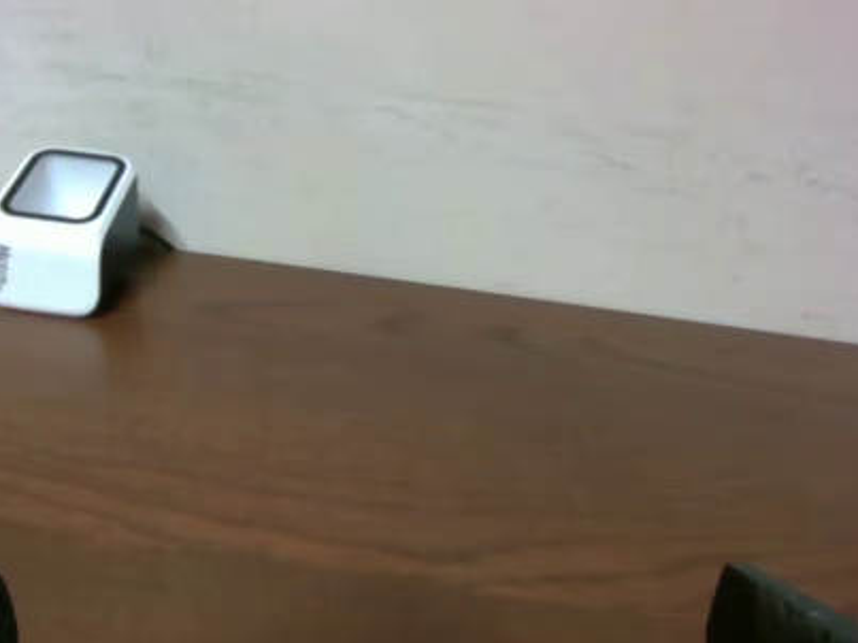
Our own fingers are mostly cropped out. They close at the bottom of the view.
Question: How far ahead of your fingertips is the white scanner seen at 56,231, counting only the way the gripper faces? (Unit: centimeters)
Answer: Roughly 38.0 cm ahead of the tips.

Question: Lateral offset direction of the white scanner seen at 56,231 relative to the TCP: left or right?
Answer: That's left.

